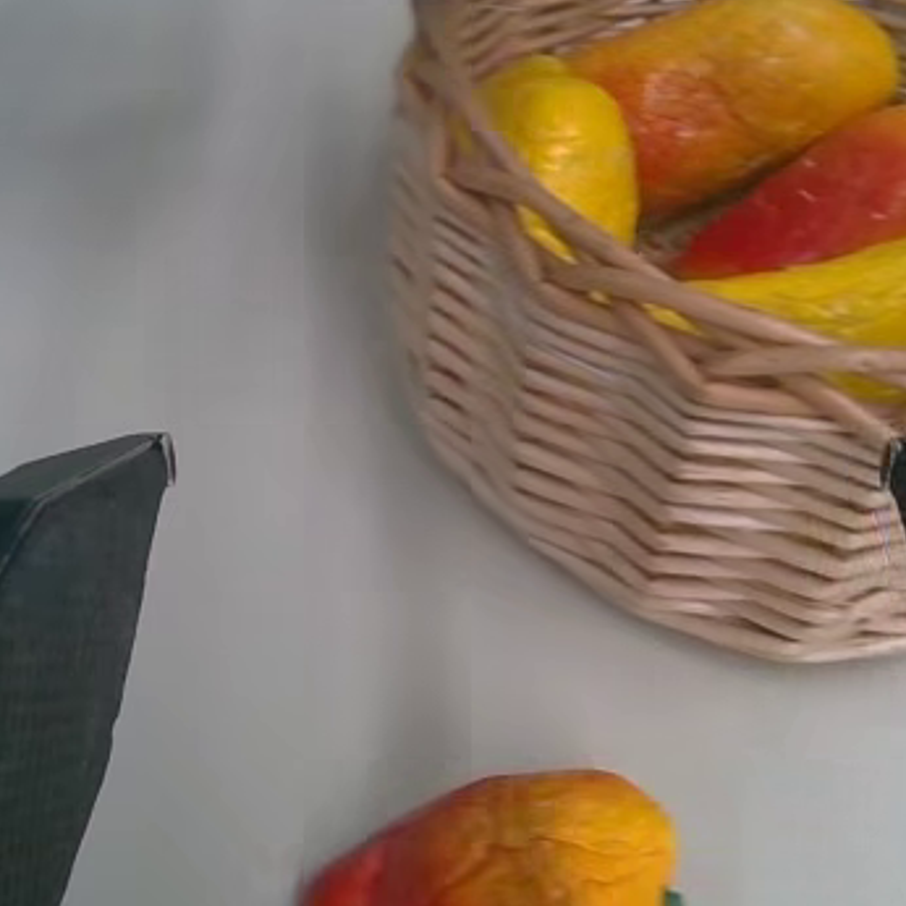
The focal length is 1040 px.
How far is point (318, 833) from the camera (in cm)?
21.2
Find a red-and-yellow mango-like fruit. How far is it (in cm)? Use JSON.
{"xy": [498, 896], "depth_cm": 16.9}
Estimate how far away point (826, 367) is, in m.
0.178
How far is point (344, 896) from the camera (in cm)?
18.5
